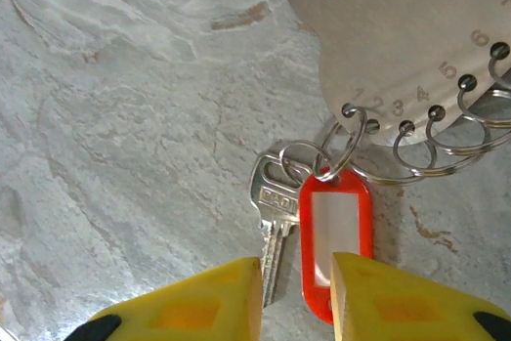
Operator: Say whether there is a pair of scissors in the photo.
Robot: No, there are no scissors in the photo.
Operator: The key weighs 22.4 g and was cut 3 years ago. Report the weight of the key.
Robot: The key weighs 22.4 g.
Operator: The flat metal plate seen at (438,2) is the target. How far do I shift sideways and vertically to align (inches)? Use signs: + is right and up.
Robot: 1.5, 2.3
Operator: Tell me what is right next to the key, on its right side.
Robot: A red tag with a white label
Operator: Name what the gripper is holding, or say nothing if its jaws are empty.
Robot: Nothing
